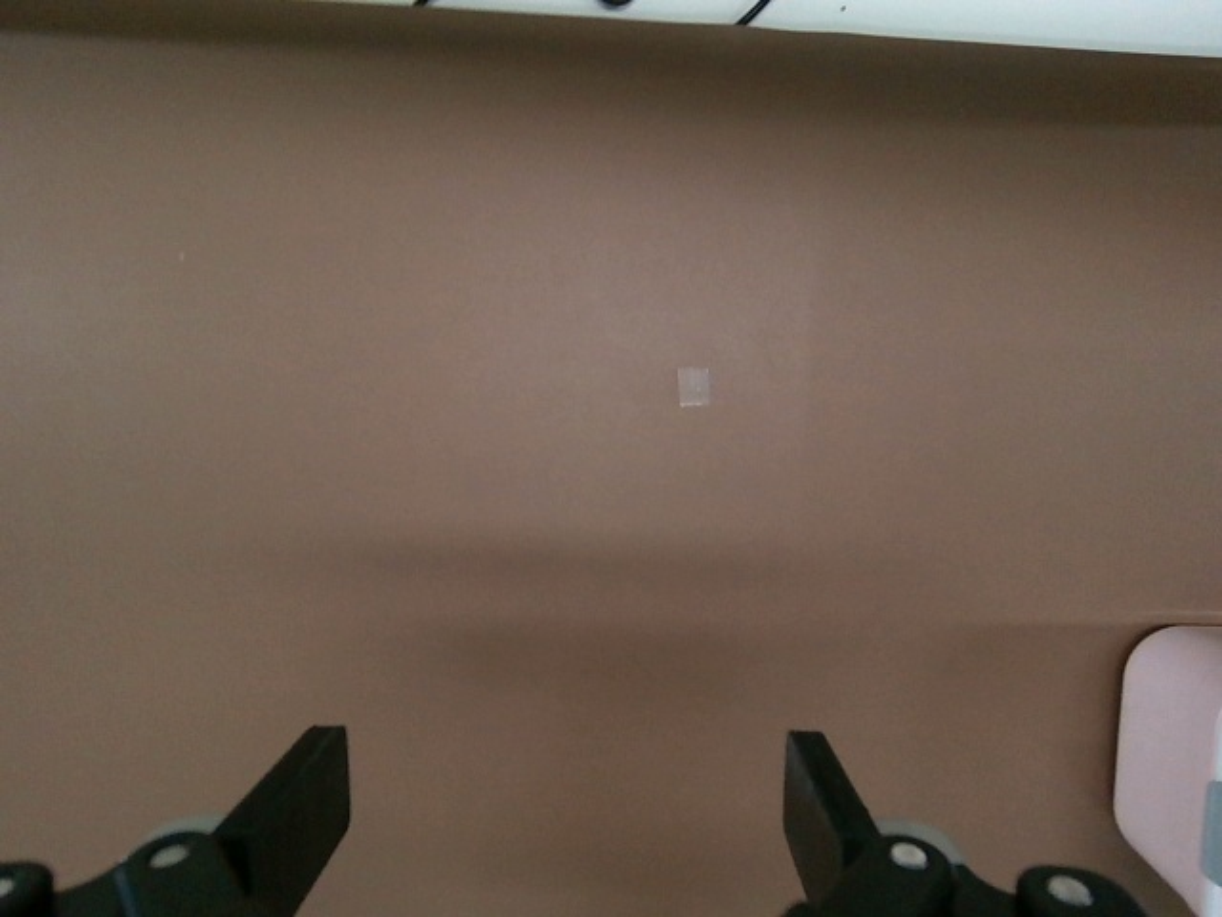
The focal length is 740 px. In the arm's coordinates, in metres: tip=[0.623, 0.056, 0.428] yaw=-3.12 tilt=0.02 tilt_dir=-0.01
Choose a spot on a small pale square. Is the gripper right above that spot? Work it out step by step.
Small pale square: at (694, 381)
Where the gripper would land: (613, 497)
Gap right in the picture ≈ 0.066 m
Gap up in the picture ≈ 0.092 m
Picture right, in the arm's axes = (cos(yaw), sin(yaw)) = (cos(-3.12), sin(-3.12)) = (-1.000, -0.022)
Picture up, in the arm's axes = (-sin(yaw), cos(yaw)) = (0.022, -1.000)
Move = gap right · picture right + gap up · picture up = 0.066 · (-1.000, -0.022) + 0.092 · (0.022, -1.000) = (-0.064, -0.093) m
Goal = tip + move = (0.623, 0.056) + (-0.064, -0.093) = (0.559, -0.037) m
Length of the move = √((-0.064)² + (-0.093)²) = 0.113 m
Lined up (within 0.02 m)? 0.113 ≥ 0.02, so no
